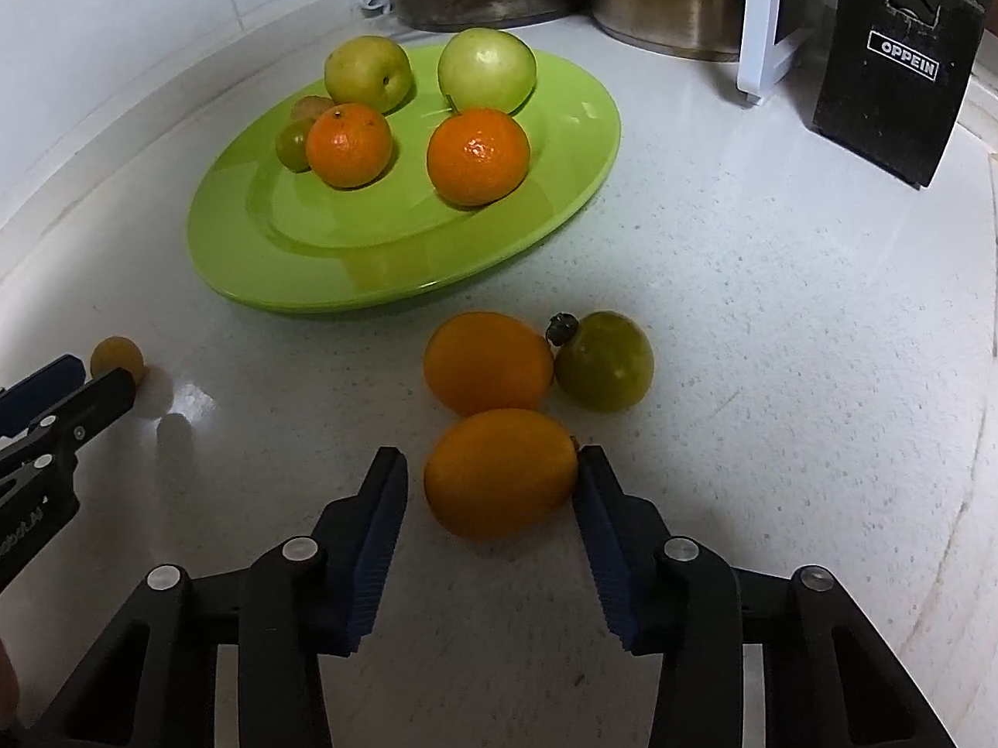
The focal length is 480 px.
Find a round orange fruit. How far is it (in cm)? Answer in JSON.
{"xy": [351, 138], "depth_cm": 19.3}
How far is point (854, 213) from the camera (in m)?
0.173
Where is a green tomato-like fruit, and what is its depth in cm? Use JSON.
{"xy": [605, 365], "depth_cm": 12.3}
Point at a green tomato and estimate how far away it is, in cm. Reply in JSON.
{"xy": [290, 145], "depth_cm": 22.0}
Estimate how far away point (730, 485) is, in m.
0.119
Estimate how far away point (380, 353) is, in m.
0.163
